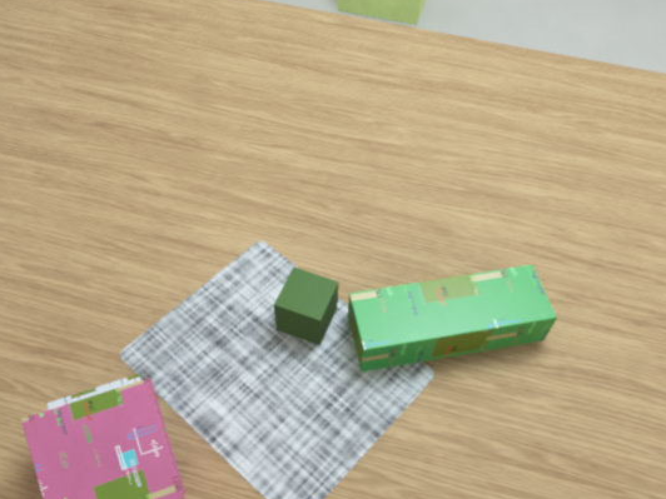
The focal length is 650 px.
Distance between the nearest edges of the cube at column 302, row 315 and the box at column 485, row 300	0.015 meters
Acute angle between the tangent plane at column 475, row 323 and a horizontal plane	0 deg
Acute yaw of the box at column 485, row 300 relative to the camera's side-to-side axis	11 deg
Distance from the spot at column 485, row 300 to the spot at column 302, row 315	0.198 meters
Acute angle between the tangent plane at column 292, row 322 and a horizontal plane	90 deg
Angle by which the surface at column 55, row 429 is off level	26 deg
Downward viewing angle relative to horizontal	53 deg
